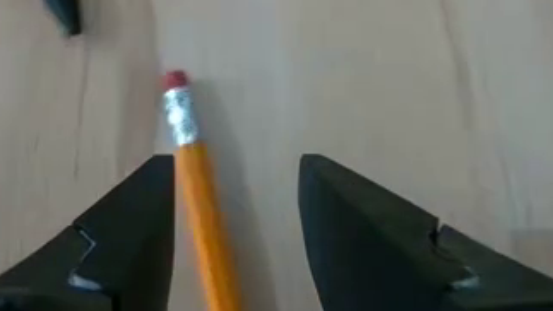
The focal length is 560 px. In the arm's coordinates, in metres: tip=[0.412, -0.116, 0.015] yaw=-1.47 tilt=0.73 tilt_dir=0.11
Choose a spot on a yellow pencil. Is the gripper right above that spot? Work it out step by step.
Yellow pencil: at (197, 185)
Going straight down, the gripper lands at: (238, 212)
Offset right in the image ≈ -0.010 m
Offset up in the image ≈ 0.005 m
Image right, in the arm's axes = (cos(yaw), sin(yaw)) = (cos(-1.47), sin(-1.47)) = (0.101, -0.995)
Image up, in the arm's axes = (-sin(yaw), cos(yaw)) = (0.995, 0.101)
Move = offset right × image right + offset up × image up = -0.010 × (0.101, -0.995) + 0.005 × (0.995, 0.101) = (0.004, 0.010) m
Goal = tip + move = (0.412, -0.116) + (0.004, 0.010) = (0.416, -0.106) m
Distance to move = √(0.004² + 0.010²) = 0.011 m
Lined up (within 0.02 m)? 0.011 < 0.02, so yes
